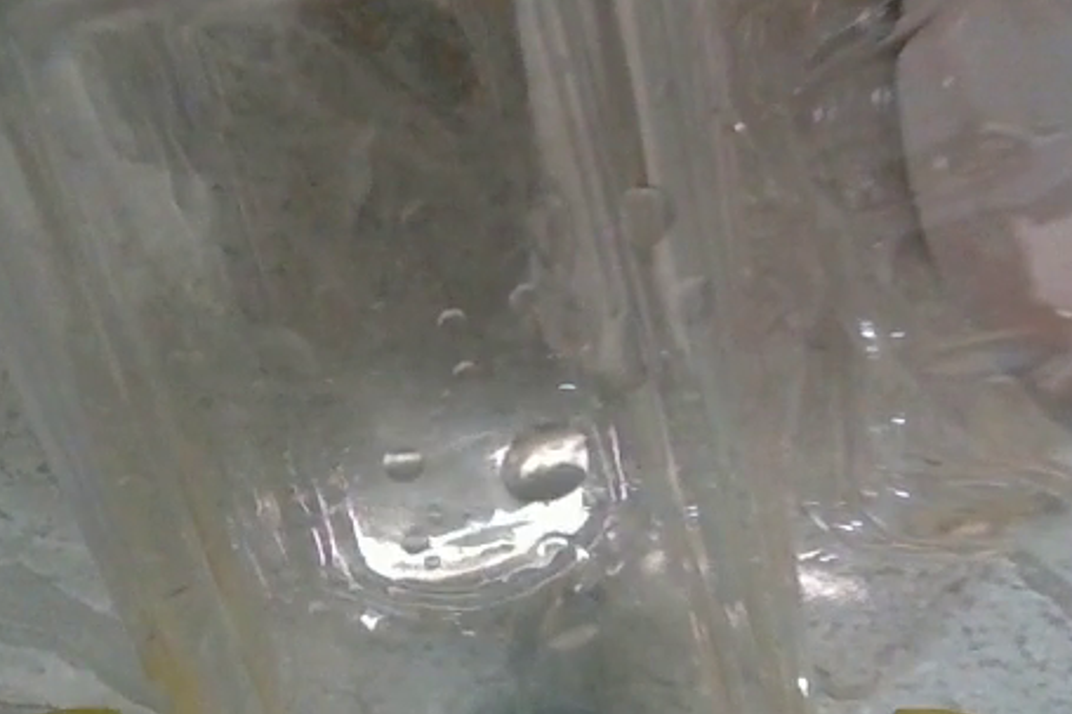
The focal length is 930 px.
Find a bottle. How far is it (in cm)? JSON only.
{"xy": [326, 142], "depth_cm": 11.1}
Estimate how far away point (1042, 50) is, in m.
0.117
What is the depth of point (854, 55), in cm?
11.4
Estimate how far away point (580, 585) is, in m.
0.138
